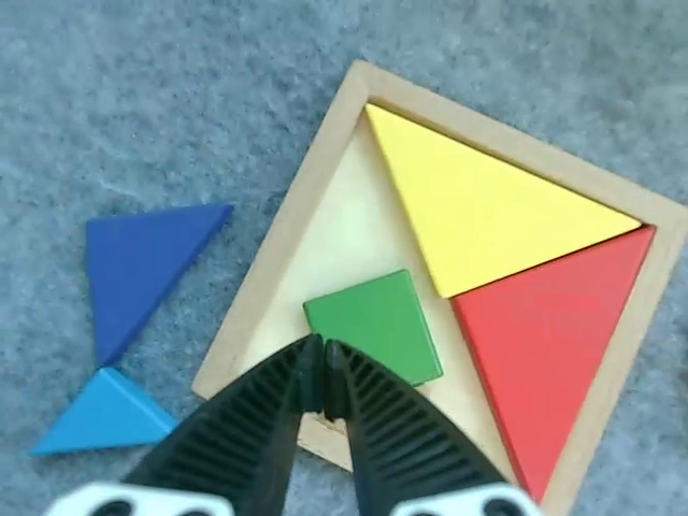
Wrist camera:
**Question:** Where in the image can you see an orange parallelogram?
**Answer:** No orange parallelogram in view

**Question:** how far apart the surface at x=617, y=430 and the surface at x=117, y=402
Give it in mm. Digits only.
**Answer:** 159

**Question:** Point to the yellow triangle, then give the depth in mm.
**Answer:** x=484, y=210, 157 mm

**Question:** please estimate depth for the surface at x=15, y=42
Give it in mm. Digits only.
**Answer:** 172

